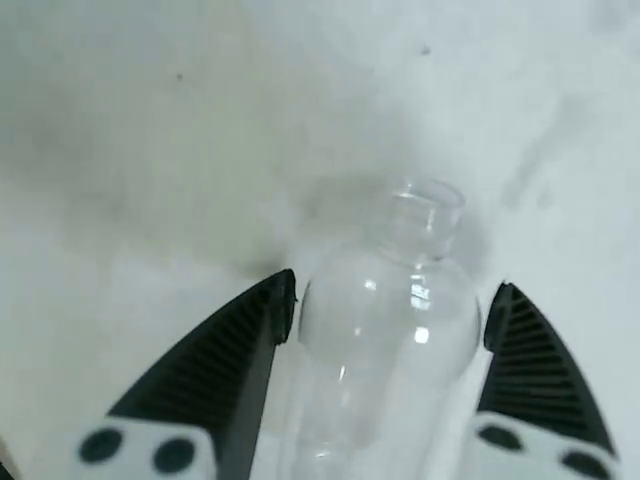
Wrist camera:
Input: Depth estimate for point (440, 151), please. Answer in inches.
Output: That's 5.3 in.
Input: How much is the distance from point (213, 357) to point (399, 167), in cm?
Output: About 7.6 cm apart.
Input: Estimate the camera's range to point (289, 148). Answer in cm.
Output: That's 13.2 cm.
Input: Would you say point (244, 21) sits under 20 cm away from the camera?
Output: Yep.
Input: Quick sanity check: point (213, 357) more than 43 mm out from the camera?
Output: Yep.
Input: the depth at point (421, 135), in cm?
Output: 13.3 cm.
